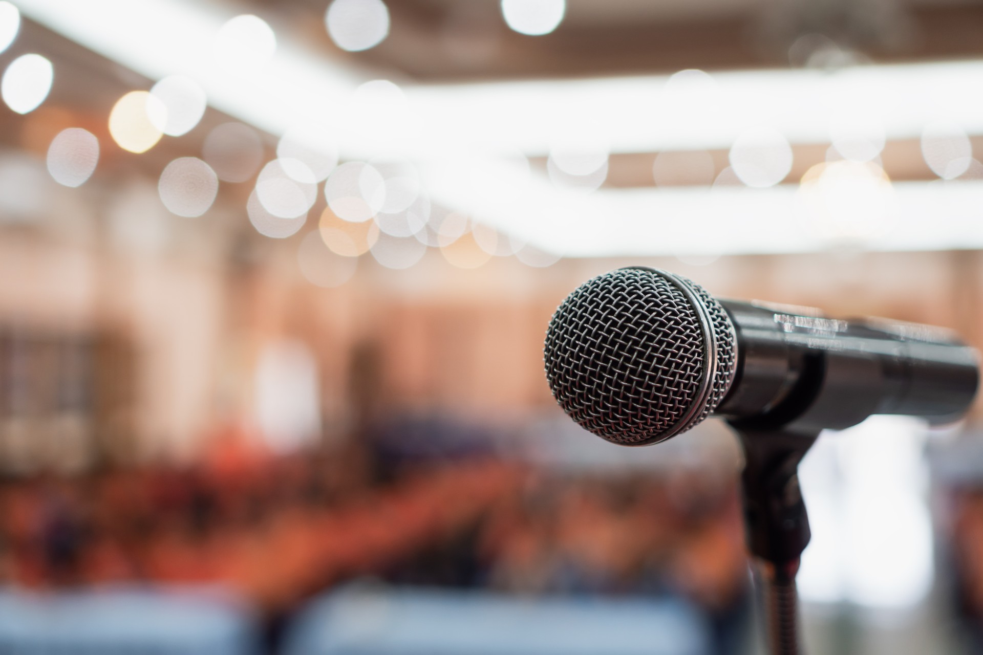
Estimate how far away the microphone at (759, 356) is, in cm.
67.1
